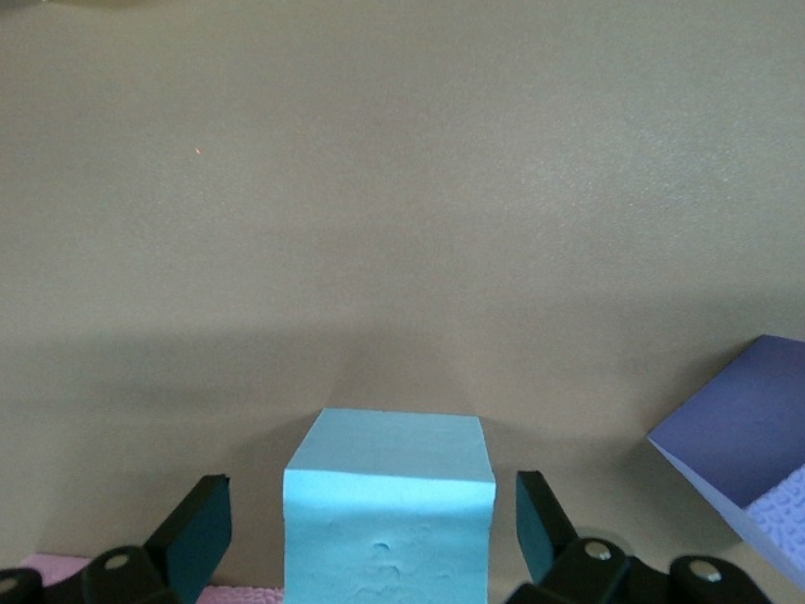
- If you nudge a selection box from the light blue block at (390, 491) to the purple block at (733, 439) on this image using arrow keys, do you press left or right?
a) left
b) right
- b) right
- Suppose the purple block at (733, 439) were carried across to the other side of the gripper. Would the gripper then be to the right of it, as the camera sees it?
a) yes
b) no
- a) yes
